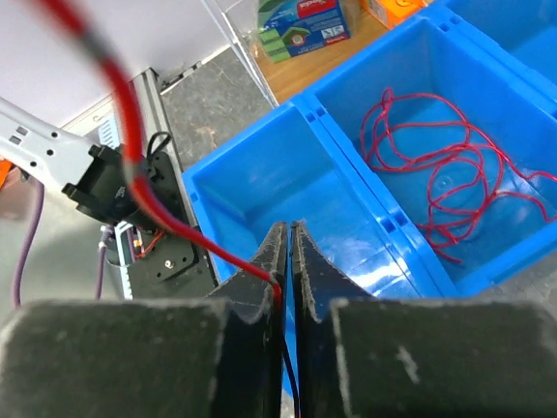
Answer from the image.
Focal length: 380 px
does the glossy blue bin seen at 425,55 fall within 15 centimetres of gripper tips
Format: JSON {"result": false}
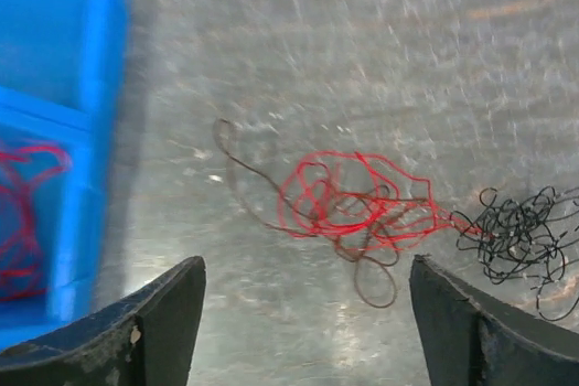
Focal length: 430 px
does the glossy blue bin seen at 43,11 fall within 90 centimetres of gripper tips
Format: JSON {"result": true}
